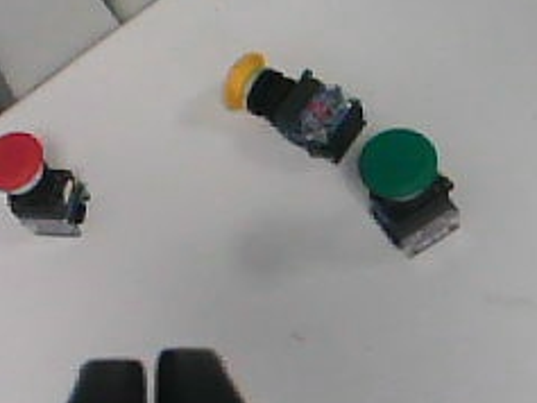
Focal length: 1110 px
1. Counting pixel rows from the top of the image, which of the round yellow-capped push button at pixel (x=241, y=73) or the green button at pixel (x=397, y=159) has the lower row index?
the round yellow-capped push button
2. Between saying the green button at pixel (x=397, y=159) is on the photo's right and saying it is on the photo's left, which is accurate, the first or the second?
the first
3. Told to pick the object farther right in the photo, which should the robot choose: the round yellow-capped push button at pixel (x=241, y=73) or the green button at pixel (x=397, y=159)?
the green button
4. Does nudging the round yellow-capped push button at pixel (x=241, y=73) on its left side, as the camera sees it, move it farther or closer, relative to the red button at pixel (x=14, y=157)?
farther
